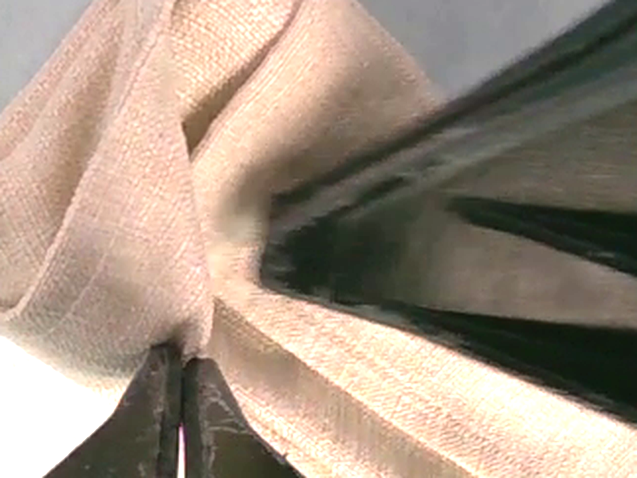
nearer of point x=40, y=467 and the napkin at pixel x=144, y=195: The napkin at pixel x=144, y=195
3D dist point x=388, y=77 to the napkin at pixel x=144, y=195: 5.4 cm
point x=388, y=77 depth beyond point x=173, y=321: 2.2 cm
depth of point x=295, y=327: 16.6 cm
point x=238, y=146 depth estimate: 14.6 cm
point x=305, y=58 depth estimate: 14.6 cm
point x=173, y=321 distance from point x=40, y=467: 5.7 cm
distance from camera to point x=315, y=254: 14.5 cm
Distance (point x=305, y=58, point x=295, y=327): 5.2 cm
